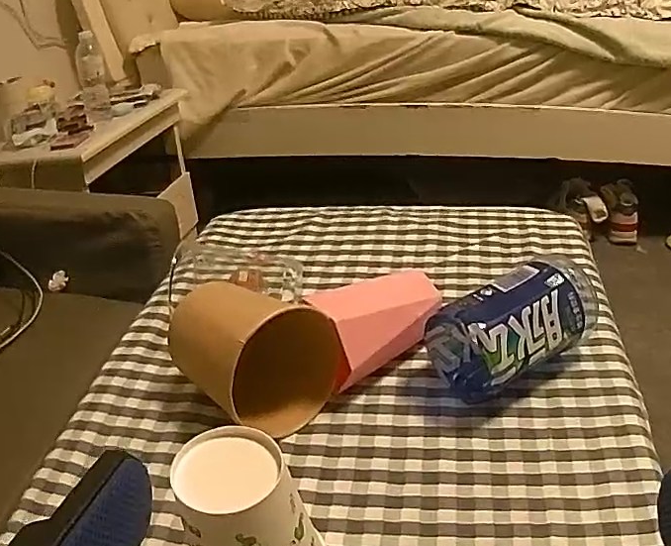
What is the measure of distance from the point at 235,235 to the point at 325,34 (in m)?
1.035

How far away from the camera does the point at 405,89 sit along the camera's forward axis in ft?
4.834

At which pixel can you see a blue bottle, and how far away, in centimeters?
(513,332), 36.0 centimeters

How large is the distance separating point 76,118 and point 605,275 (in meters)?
1.328

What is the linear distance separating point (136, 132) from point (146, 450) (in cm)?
111.2

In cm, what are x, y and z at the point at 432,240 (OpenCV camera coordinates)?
(9.4, -3.2, 58.4)

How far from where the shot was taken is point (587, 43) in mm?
1301

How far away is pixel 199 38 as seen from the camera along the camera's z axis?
1.566m

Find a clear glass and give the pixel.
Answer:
(236,273)

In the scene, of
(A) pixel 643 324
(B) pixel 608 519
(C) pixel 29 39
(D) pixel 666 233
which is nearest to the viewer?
(B) pixel 608 519

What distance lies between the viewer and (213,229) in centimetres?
64.6

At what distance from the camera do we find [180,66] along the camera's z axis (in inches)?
62.12

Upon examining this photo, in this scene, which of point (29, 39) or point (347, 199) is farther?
point (347, 199)

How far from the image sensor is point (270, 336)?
40.4cm

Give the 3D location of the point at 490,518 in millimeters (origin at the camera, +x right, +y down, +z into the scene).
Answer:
(82, 134, 306)

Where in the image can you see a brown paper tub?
[255,352]

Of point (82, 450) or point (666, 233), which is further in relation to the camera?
point (666, 233)

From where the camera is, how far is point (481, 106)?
56.54 inches

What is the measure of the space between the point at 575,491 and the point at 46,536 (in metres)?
0.308

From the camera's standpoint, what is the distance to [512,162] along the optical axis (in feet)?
5.716

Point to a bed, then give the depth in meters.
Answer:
(488,64), 1.395 meters

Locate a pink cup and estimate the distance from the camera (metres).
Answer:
(379, 327), 0.399 metres
